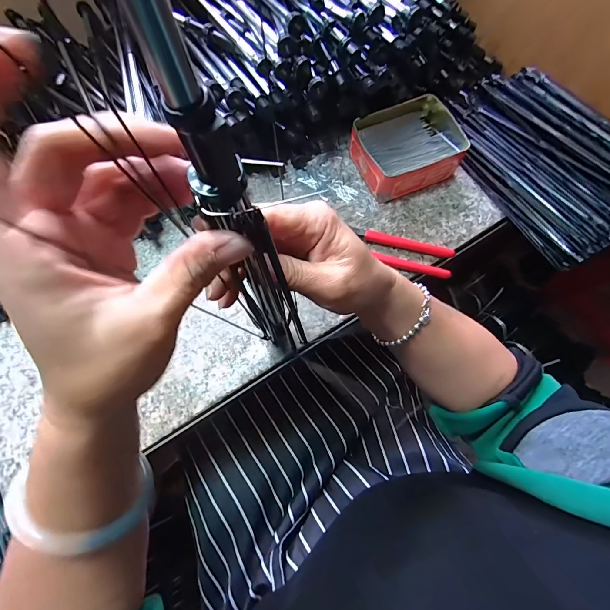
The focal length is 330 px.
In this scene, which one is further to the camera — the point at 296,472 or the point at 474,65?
the point at 474,65

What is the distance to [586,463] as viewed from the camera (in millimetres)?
225

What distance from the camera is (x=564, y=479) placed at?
0.225 metres

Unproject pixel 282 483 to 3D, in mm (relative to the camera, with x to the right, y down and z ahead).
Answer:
(-31, 247, 462)

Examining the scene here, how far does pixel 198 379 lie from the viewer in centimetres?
35.9

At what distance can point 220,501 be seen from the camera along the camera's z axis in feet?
1.431

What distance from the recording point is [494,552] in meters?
0.224

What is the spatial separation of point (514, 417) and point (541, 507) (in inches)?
2.54

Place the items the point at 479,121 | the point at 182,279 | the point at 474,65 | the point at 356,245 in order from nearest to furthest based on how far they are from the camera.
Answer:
1. the point at 182,279
2. the point at 356,245
3. the point at 479,121
4. the point at 474,65

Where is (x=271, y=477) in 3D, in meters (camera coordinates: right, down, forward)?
(-0.047, 0.239, 0.462)

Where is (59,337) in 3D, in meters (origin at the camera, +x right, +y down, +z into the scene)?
(-0.089, 0.012, 0.121)

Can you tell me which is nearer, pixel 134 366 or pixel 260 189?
pixel 134 366

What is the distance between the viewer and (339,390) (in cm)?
52.1

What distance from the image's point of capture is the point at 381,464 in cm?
46.6

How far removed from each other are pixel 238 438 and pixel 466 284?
828mm

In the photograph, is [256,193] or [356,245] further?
[256,193]

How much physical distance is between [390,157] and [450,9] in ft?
0.608

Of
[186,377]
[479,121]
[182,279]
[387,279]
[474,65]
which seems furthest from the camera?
[474,65]

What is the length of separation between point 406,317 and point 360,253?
0.259ft

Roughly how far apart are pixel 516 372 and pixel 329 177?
31.2 cm

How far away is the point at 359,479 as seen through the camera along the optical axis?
0.411 metres

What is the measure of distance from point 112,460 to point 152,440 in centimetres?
18.5

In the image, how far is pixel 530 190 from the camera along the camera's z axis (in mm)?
417
